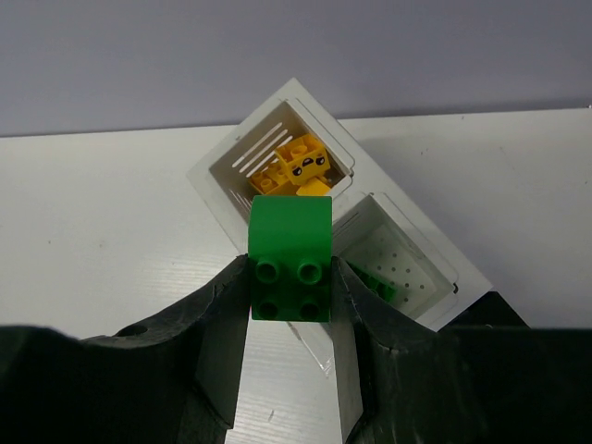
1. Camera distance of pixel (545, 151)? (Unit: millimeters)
Around 324 mm.
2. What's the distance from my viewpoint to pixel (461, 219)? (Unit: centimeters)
About 33.0 cm from the camera.
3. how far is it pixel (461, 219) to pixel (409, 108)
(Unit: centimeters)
Roughly 12.0 cm in a straight line.
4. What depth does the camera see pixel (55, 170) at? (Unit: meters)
About 0.477 m from the camera.
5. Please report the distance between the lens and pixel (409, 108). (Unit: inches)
Maybe 14.1 in.
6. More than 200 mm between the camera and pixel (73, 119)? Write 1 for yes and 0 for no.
1
